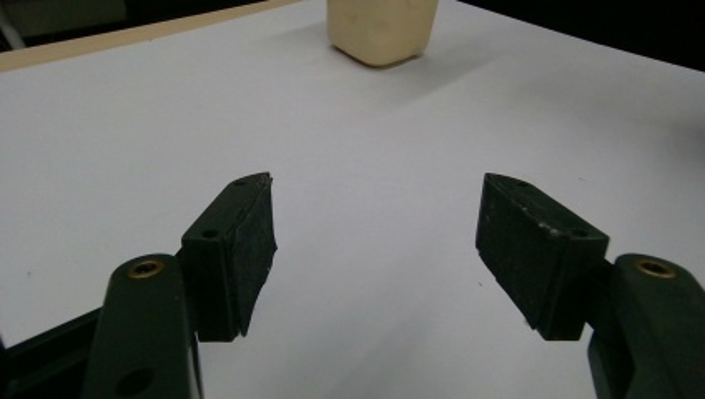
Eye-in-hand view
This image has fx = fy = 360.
Q: From the camera, how far is pixel [408, 75], in inches?
A: 13.1 inches
Q: depth of pixel [163, 310]
[inches]
A: 2.4 inches
Q: Pixel [354, 323] is how far from the camera, in inches?
A: 6.2 inches
